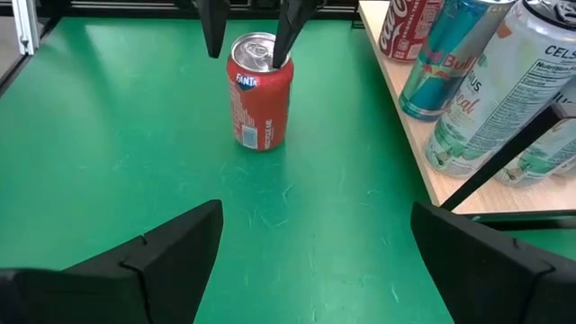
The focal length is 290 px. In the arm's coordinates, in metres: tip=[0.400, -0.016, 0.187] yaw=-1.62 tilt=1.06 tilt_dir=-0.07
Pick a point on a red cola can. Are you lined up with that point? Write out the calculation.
Red cola can: pixel (258, 82)
Where the gripper would land if lowered vertically: (295, 323)
Error right in the image ~ -0.039 m
Error up in the image ~ 0.177 m
Image right, in the arm's axes = (cos(yaw), sin(yaw)) = (cos(-1.62), sin(-1.62)) = (-0.049, -0.999)
Image up, in the arm's axes = (-sin(yaw), cos(yaw)) = (0.999, -0.049)
Move = error right * image right + error up * image up = -0.039 * (-0.049, -0.999) + 0.177 * (0.999, -0.049) = (0.179, 0.030) m
New position = tip + move = (0.400, -0.016) + (0.179, 0.030) = (0.579, 0.014) m
Distance to move = sqrt(0.179**2 + 0.030**2) = 0.181 m
Lined up (within 0.02 m)? 0.181 >= 0.02, so no
